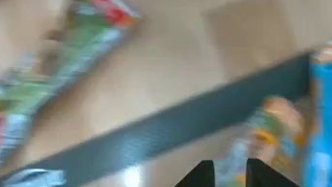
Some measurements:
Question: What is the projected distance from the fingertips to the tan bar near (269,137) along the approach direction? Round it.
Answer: 5 cm

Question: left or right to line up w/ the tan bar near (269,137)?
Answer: right

